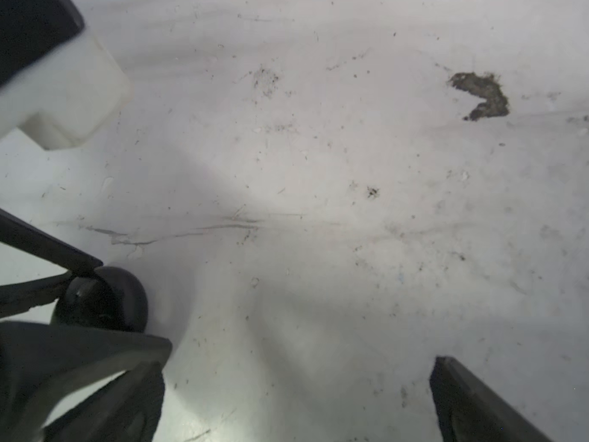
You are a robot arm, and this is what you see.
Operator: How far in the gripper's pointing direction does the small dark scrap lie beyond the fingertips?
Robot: 95 millimetres
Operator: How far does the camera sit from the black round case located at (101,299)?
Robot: 144 millimetres
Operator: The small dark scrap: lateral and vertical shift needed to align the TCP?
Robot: right by 95 millimetres and up by 72 millimetres
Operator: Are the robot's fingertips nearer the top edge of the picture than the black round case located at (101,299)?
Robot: no
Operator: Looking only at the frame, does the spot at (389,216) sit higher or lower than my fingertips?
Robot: higher
